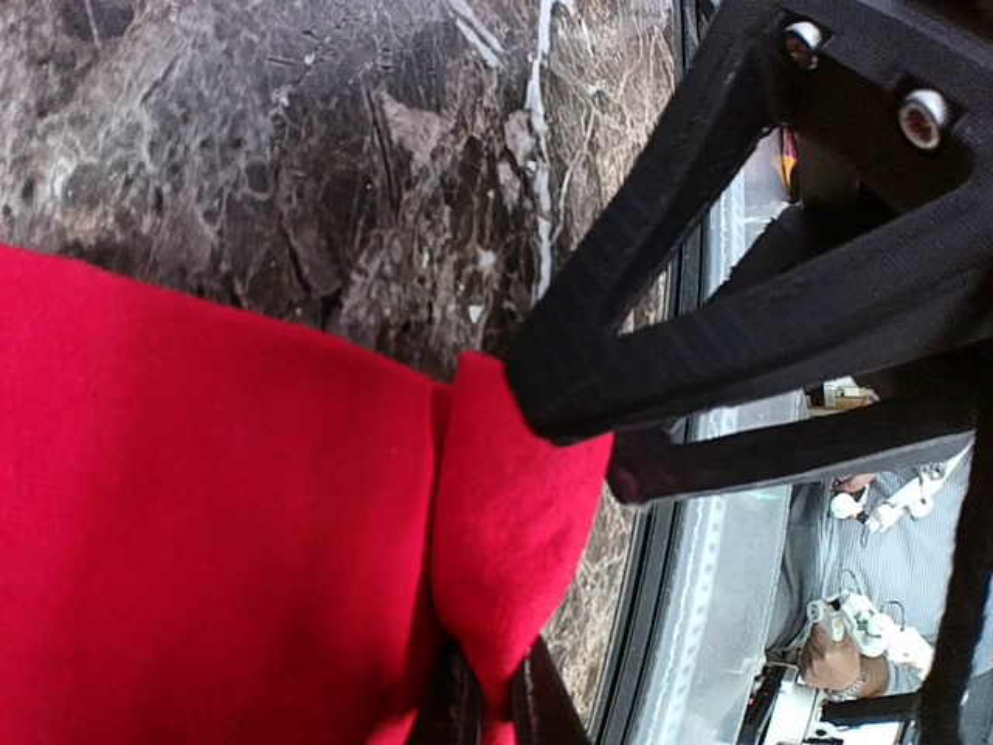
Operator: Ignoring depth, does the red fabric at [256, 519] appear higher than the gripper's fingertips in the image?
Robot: yes
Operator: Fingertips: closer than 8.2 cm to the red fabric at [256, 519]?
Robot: yes
